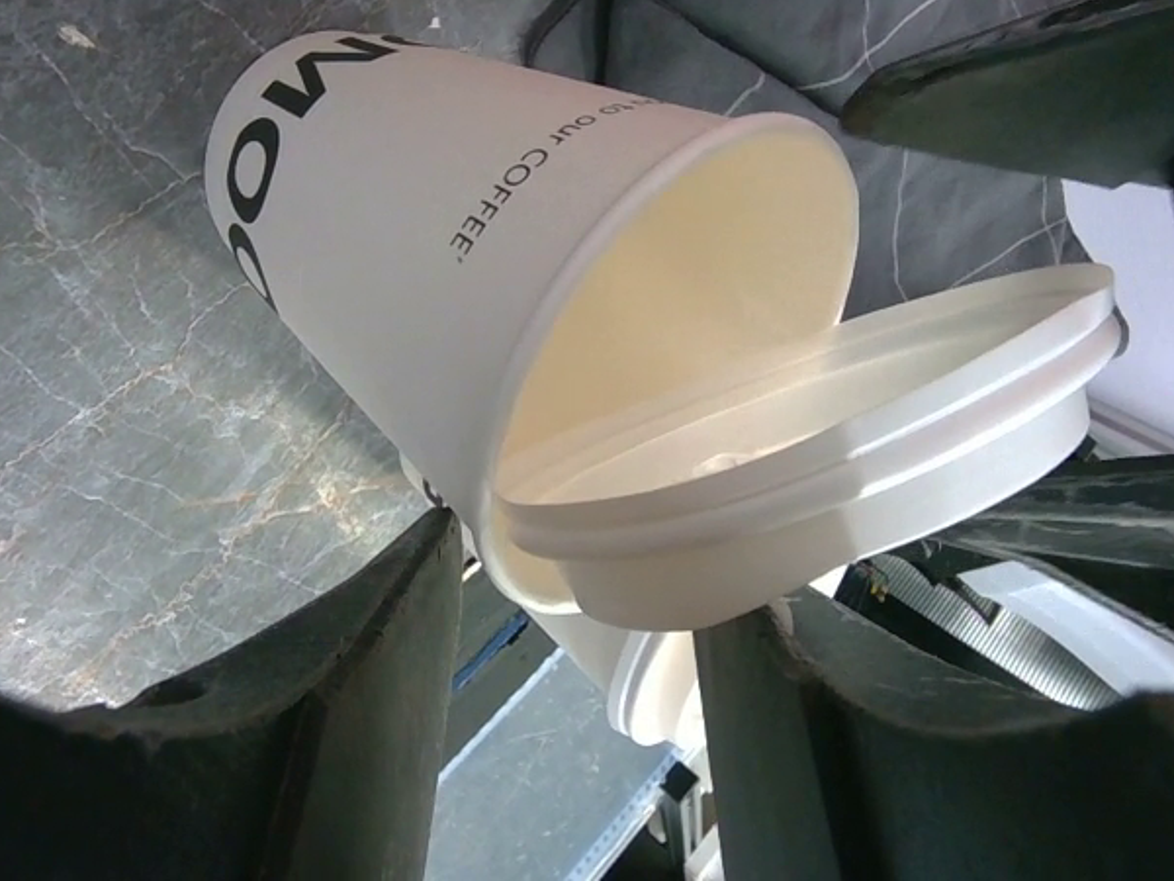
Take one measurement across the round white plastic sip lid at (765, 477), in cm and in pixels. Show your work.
Real span ≈ 7.6 cm
Endpoints: (556, 562), (1119, 336)
Span in pixels = sqrt((1119 - 556)^2 + (562 - 336)^2) = 607 px
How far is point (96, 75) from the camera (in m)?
0.15
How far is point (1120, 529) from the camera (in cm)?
11.3
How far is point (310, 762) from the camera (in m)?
0.07
